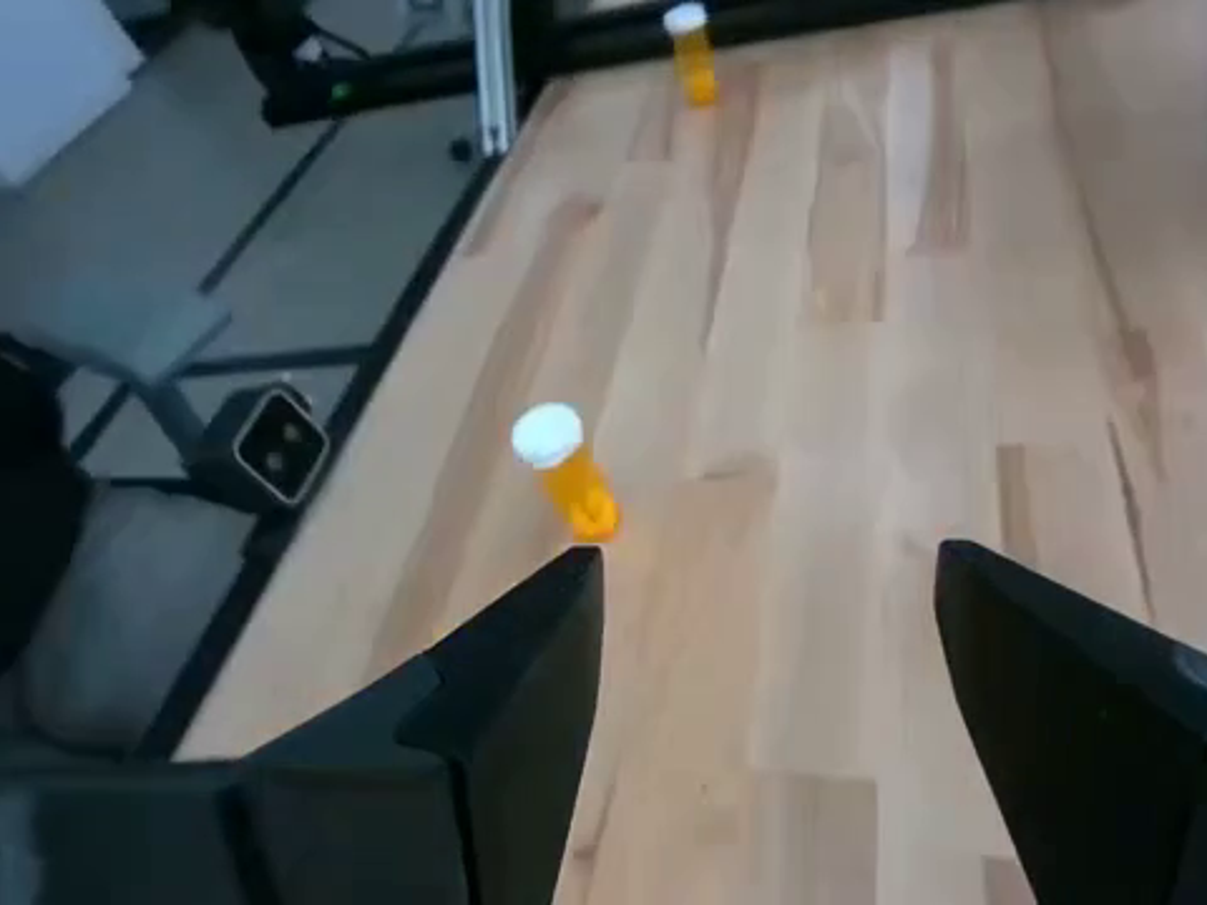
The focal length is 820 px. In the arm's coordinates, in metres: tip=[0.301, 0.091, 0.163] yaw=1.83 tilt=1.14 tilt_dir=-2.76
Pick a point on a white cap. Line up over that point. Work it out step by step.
White cap: pixel (549, 431)
Where the gripper would land: below the image
Gap right in the image ≈ -0.098 m
Gap up in the image ≈ 0.152 m
Image right, in the arm's axes = (cos(yaw), sin(yaw)) = (cos(1.83), sin(1.83)) = (-0.256, 0.967)
Image up, in the arm's axes = (-sin(yaw), cos(yaw)) = (-0.967, -0.256)
Move = gap right × image right + gap up × image up = -0.098 × (-0.256, 0.967) + 0.152 × (-0.967, -0.256) = (-0.122, -0.134) m
Target = tip + move = (0.301, 0.091) + (-0.122, -0.134) = (0.179, -0.043) m
Length of the move = √((-0.122)² + (-0.134)²) = 0.181 m
Lined up already (within 0.02 m)? 0.181 ≥ 0.02, so no
